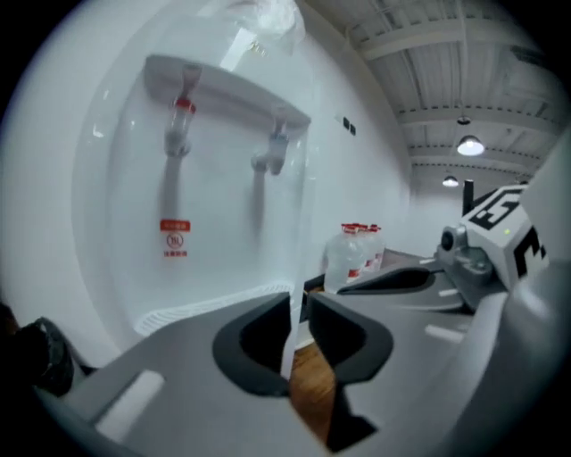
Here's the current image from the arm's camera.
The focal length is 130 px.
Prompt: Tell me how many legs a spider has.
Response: Eight legs

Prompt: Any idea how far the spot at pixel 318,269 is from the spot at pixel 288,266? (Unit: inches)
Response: 32

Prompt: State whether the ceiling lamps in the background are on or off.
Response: The ceiling lamps are on.

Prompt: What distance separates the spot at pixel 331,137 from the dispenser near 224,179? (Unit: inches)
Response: 40

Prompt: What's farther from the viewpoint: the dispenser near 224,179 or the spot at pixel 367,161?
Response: spot at pixel 367,161

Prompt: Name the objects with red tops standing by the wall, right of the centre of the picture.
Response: Clear plastic bottles

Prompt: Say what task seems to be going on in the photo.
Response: Possibly getting water with a gripper

